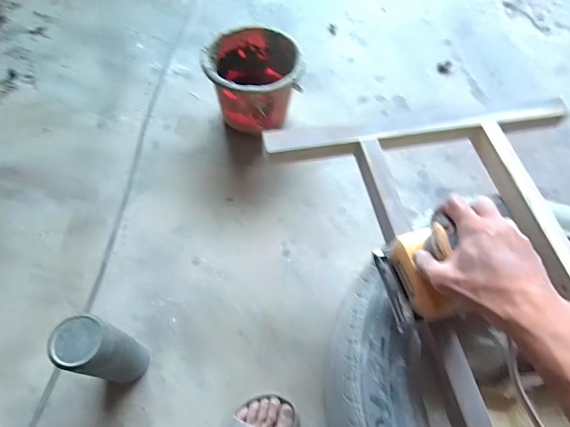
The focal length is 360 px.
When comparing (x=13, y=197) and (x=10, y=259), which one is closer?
(x=10, y=259)

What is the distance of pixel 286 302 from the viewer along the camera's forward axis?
0.708 m

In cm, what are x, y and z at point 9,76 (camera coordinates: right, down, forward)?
(-74.8, -37.3, 98.2)

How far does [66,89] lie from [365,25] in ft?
3.001

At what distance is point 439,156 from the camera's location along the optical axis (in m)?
0.915

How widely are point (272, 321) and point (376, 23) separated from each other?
101.9 centimetres

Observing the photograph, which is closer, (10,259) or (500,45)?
(10,259)

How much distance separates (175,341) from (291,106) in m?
0.625

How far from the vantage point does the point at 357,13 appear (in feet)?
3.972

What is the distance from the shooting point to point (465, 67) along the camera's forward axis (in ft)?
3.606

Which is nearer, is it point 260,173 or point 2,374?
point 2,374

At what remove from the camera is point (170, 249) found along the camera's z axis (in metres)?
0.749

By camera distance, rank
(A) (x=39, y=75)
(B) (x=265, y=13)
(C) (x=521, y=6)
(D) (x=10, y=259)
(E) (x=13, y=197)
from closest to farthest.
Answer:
1. (D) (x=10, y=259)
2. (E) (x=13, y=197)
3. (A) (x=39, y=75)
4. (B) (x=265, y=13)
5. (C) (x=521, y=6)

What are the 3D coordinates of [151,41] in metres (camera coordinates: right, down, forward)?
(-0.399, -0.516, 1.084)

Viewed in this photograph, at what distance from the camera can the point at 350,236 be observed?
78.4 centimetres

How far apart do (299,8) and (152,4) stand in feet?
1.555

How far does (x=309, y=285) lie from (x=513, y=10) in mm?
1297

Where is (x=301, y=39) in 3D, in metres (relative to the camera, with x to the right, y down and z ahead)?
(0.050, -0.535, 1.110)

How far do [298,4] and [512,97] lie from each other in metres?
0.728

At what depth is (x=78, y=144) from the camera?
86.1 centimetres

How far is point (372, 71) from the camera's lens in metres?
1.063

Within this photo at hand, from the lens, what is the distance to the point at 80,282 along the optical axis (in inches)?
27.40

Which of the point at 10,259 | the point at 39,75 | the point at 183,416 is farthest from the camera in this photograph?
the point at 39,75
